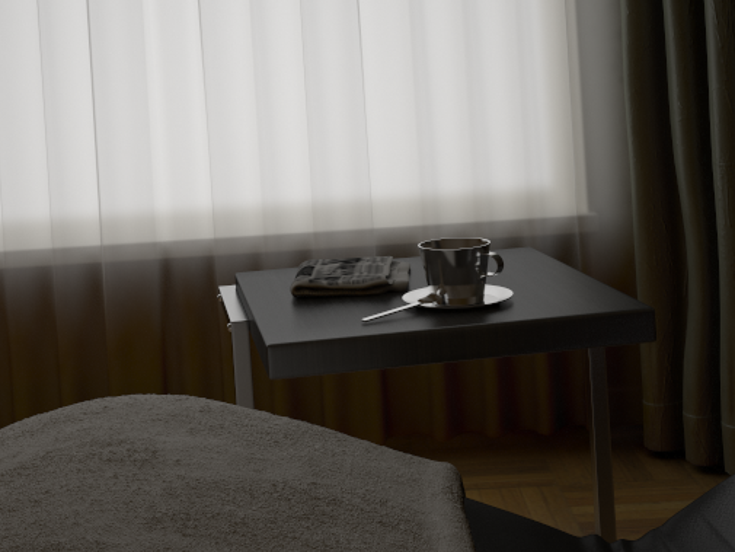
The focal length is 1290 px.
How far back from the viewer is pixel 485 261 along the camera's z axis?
1752mm

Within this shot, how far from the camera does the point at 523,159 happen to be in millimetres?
2677

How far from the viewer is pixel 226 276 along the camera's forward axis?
2.70 metres

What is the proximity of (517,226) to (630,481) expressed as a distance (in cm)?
54

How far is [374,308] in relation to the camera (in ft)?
5.83

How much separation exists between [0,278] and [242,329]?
1.04 metres

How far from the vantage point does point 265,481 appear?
1235mm

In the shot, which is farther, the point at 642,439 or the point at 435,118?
the point at 642,439

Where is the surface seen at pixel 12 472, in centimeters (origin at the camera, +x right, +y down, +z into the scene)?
(-33, 18, 123)

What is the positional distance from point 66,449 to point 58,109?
58.8 inches

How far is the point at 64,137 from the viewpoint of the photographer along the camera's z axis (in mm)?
2645

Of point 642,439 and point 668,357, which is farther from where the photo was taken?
point 642,439

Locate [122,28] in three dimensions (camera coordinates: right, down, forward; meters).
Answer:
(-0.51, -0.51, 2.60)

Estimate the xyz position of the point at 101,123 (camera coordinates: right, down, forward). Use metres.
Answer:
(-0.55, -0.31, 2.62)

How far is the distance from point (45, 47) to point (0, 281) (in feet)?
1.68

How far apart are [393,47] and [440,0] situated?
0.14 meters

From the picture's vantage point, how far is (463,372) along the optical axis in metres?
2.79

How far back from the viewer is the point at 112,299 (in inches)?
106

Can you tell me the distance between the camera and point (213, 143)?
104 inches

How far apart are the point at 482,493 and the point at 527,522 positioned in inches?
44.7

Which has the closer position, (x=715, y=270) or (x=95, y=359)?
(x=715, y=270)
